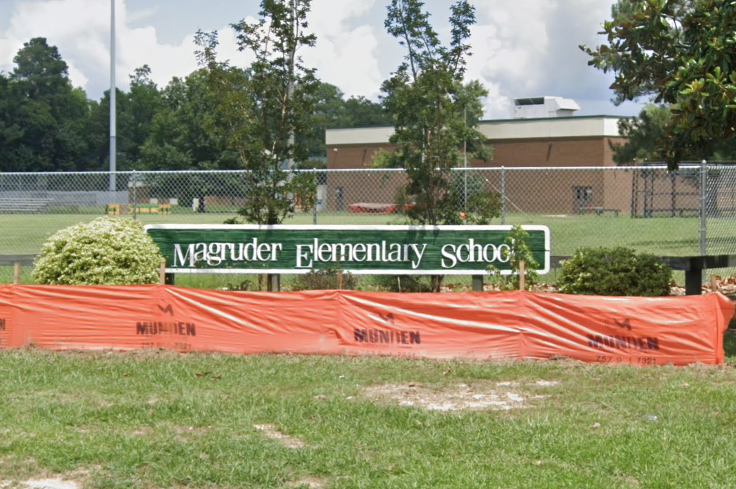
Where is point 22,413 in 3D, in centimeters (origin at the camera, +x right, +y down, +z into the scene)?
(-268, 131, 700)

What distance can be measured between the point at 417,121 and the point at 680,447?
753 centimetres

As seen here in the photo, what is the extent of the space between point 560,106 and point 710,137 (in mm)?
62302

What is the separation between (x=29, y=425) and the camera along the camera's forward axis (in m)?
6.58

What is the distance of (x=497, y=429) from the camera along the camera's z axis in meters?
6.48

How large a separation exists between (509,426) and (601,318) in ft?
10.3

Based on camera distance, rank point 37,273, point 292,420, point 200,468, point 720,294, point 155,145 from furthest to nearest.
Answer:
point 155,145 > point 37,273 > point 720,294 > point 292,420 > point 200,468

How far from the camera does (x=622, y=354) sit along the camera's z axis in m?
9.17

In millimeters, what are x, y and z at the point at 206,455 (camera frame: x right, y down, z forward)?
(-1056, 1374, 5883)

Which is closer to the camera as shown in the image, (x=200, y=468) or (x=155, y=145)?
(x=200, y=468)

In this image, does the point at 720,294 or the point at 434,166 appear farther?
the point at 434,166

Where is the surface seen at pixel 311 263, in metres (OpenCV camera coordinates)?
(-0.79, 0.27, 12.53)

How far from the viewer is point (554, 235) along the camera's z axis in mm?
24156

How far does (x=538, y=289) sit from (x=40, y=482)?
34.6 ft

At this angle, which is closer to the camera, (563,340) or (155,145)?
(563,340)

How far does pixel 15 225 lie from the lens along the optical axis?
28156 millimetres

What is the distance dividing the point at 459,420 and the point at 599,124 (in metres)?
48.0

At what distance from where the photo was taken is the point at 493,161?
2279 inches

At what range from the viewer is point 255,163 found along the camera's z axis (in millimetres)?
12875

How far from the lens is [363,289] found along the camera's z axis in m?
13.6

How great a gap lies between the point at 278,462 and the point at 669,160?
7354 mm

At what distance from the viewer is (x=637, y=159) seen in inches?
1528

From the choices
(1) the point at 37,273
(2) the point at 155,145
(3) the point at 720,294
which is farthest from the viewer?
(2) the point at 155,145
